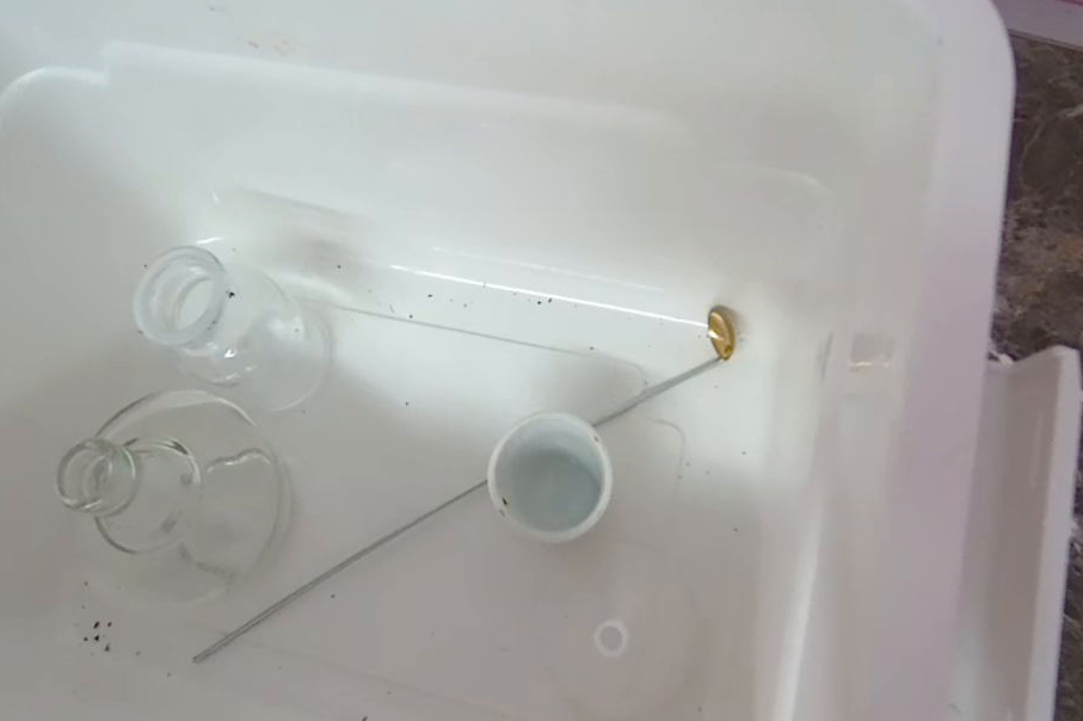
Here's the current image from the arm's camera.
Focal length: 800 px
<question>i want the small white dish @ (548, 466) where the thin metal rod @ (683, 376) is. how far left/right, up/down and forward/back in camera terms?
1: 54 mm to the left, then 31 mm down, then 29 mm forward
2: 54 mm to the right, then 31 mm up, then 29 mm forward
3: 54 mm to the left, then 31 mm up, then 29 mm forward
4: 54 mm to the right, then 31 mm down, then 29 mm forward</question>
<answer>2</answer>
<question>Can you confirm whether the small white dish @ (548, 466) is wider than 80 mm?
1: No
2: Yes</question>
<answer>1</answer>
